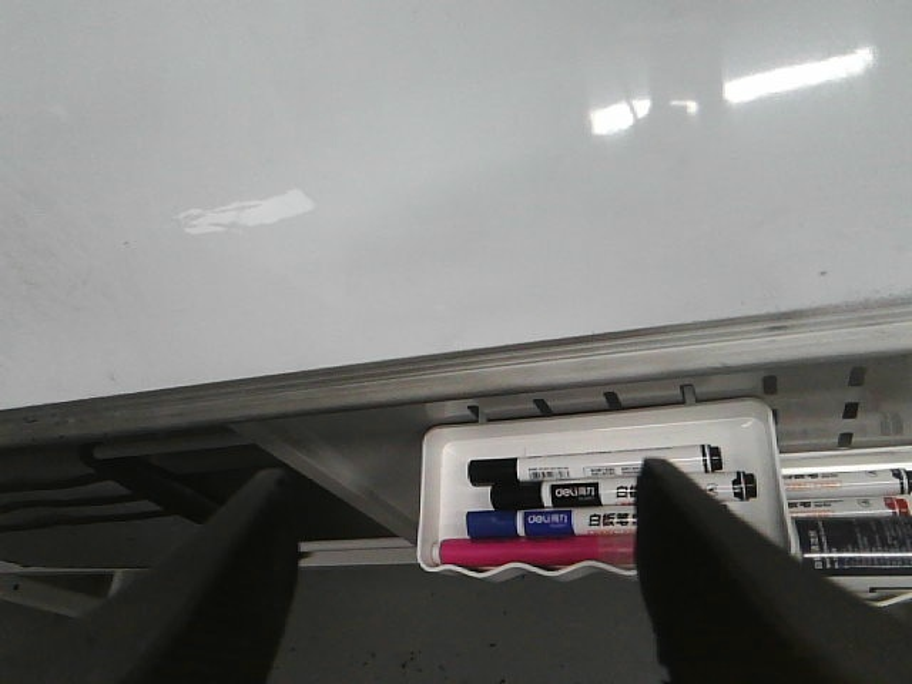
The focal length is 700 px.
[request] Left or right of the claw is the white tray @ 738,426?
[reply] Right
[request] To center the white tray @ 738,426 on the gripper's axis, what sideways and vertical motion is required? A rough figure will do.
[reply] Right 15cm, down 11cm
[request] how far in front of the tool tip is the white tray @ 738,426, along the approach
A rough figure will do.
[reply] 24cm
